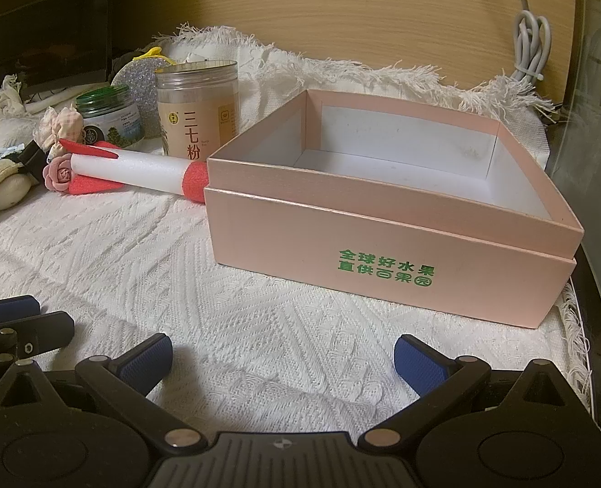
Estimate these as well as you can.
How far into the scene is the pink box at pixel (392, 228), counting from the camera (centimetres)? Number only. 14.5
How far into the scene is pixel (387, 329), counting from the camera (centimetres)? Number only. 16.0
How far into the scene is pixel (370, 356), counting from the camera (centimetres)? Number only. 14.7
